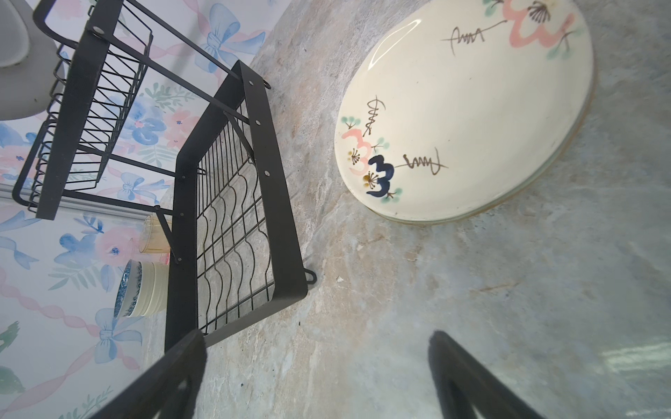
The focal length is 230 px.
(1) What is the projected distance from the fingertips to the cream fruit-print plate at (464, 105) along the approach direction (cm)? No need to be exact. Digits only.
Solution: 15
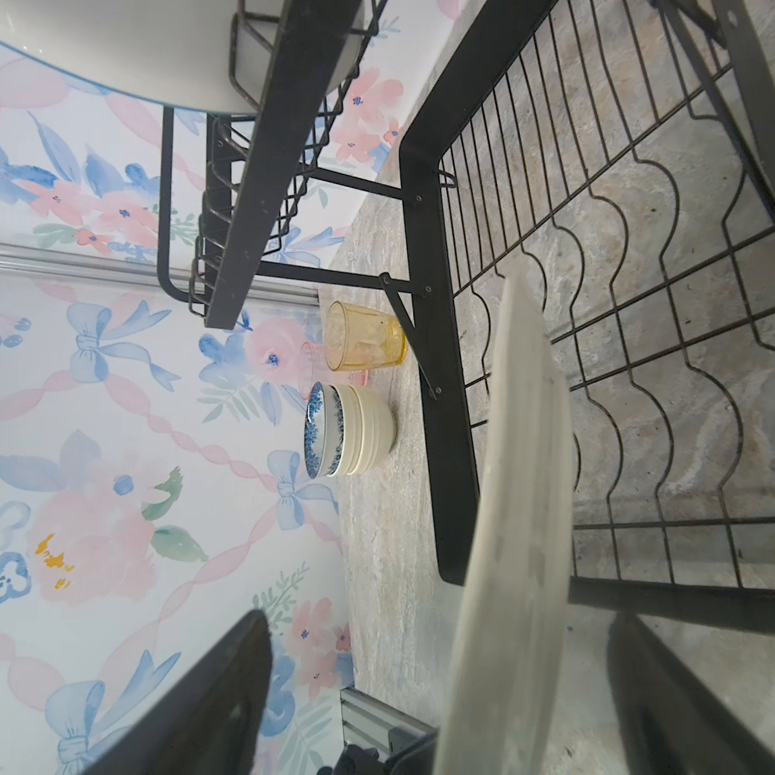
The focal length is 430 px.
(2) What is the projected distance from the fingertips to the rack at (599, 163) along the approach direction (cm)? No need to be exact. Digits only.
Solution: 29
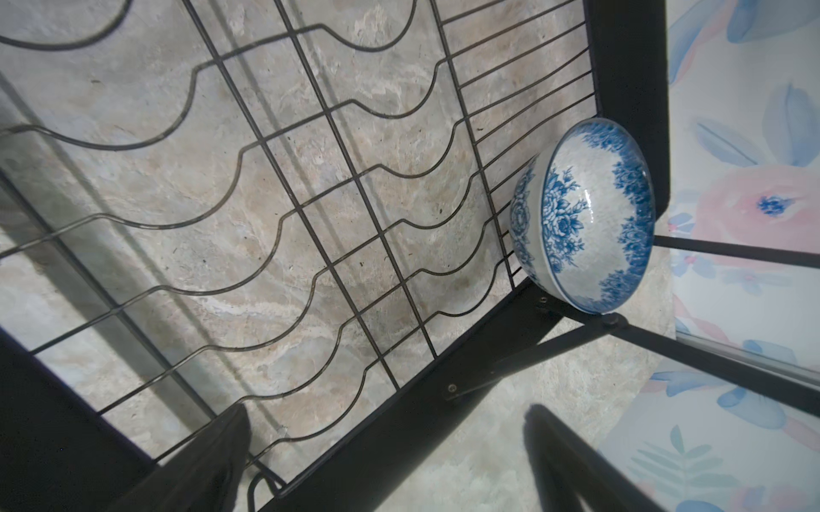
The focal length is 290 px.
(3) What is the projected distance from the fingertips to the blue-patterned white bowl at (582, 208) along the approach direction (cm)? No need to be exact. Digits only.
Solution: 16
